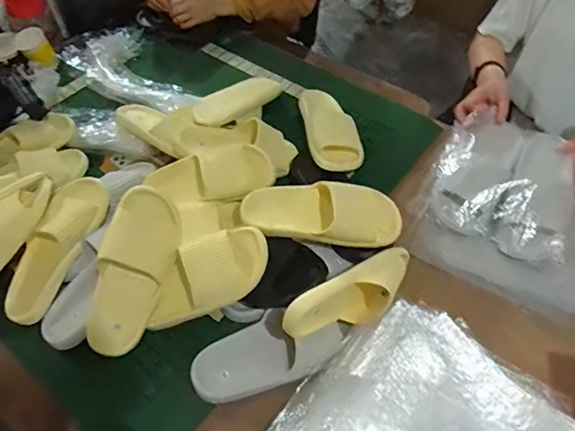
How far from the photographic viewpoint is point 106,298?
0.677 m

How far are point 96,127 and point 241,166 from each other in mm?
356

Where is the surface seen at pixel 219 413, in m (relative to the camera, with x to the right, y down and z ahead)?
(-0.096, 0.278, 0.645)

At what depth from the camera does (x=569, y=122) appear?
1.000m

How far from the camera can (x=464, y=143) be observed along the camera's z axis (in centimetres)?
86.3

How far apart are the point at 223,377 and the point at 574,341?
54.4cm

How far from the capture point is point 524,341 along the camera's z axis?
724 millimetres

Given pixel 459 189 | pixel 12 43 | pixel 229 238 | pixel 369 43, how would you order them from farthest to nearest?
pixel 369 43
pixel 12 43
pixel 459 189
pixel 229 238

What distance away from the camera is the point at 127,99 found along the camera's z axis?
0.972m

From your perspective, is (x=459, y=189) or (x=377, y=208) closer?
(x=377, y=208)

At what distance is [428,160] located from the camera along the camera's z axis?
0.900 m

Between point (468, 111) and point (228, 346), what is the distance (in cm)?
64.6

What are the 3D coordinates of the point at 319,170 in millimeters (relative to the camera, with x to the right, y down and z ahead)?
(60, -85, 863)

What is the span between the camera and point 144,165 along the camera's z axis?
878mm

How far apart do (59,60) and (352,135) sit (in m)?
0.662

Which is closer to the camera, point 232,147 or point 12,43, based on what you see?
point 232,147

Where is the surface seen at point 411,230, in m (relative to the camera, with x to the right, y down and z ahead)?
(0.223, 0.026, 0.826)

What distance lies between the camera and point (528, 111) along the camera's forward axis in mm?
1030

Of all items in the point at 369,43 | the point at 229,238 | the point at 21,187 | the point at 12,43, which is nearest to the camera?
the point at 229,238

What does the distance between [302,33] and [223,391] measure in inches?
43.91

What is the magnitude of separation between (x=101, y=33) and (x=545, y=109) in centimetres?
103.4

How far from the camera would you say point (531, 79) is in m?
1.014

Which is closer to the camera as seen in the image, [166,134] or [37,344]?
[37,344]
